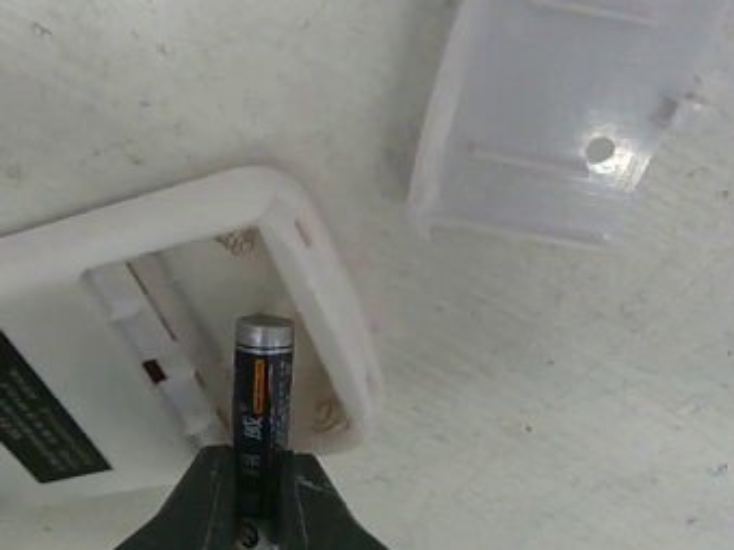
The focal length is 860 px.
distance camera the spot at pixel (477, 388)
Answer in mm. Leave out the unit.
165
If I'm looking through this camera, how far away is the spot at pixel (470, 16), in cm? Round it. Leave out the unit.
12
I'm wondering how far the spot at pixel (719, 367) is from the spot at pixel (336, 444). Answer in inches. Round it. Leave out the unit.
3
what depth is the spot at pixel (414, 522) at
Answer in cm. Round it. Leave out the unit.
19
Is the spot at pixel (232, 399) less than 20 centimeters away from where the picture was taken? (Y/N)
Y
